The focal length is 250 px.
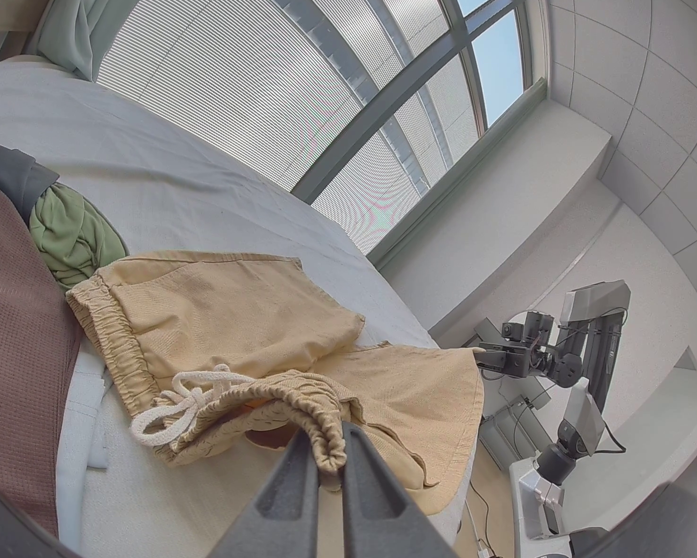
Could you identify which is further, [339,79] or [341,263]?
[339,79]

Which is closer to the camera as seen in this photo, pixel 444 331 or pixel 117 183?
pixel 117 183

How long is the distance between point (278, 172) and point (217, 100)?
0.56 metres

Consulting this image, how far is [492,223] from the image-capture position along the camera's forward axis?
6.508 ft

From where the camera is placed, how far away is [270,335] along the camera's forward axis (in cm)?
27.8

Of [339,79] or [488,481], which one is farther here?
[488,481]

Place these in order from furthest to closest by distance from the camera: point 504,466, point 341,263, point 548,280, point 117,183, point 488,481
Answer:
point 548,280 > point 504,466 > point 488,481 > point 341,263 > point 117,183

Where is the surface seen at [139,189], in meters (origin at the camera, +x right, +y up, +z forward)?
(-0.335, 0.154, 0.306)

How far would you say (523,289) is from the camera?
7.734ft

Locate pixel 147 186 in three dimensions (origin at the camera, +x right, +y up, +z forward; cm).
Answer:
(-33.9, 16.8, 32.8)

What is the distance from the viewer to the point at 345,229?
196.8cm

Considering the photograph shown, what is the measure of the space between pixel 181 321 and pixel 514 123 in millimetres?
2888

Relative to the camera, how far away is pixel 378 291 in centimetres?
107.9

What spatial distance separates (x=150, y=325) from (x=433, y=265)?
223.3cm

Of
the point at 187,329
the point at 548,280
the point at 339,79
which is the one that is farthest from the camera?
the point at 548,280

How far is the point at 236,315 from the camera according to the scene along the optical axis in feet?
0.90

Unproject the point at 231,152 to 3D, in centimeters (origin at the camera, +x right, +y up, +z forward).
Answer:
(-59.6, 67.9, 112.6)

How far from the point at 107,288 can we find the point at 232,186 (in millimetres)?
615

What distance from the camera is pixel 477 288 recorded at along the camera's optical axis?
2042mm

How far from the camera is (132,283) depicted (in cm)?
18.1

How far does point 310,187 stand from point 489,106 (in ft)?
6.16

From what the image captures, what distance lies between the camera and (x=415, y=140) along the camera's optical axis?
1.70 metres

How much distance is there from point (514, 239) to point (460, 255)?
1.626 feet
